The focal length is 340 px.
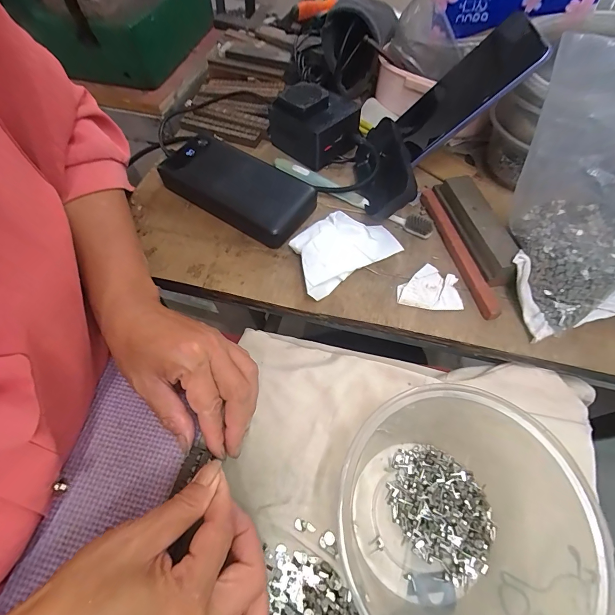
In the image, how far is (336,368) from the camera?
28.7cm

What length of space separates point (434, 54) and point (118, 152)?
340mm

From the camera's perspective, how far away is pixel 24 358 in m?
0.183

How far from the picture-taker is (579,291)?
0.867 feet

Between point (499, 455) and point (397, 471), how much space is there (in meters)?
0.076

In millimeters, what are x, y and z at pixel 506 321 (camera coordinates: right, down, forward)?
(168, 12, 289)

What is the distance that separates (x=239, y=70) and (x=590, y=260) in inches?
17.98

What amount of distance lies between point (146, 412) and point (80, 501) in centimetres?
7.0

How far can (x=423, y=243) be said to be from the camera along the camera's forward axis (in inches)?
13.09

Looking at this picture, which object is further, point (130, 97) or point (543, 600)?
point (130, 97)

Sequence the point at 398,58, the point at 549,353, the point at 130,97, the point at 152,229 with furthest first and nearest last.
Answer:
the point at 130,97, the point at 398,58, the point at 152,229, the point at 549,353

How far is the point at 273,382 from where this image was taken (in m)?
0.286

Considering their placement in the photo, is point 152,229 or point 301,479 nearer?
point 301,479

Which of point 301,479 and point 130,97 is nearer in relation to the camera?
point 301,479

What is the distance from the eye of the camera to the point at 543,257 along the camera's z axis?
0.267m

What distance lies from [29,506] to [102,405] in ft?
0.267

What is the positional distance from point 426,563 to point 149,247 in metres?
0.341

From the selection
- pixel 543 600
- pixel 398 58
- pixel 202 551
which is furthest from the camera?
pixel 398 58

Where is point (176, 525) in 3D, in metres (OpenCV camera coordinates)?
(-0.073, 0.122, 0.191)

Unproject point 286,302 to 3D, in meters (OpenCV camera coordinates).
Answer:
(-0.018, -0.004, 0.294)

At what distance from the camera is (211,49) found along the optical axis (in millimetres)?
598

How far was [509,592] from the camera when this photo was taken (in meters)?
0.224

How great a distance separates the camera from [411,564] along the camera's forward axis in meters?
0.232
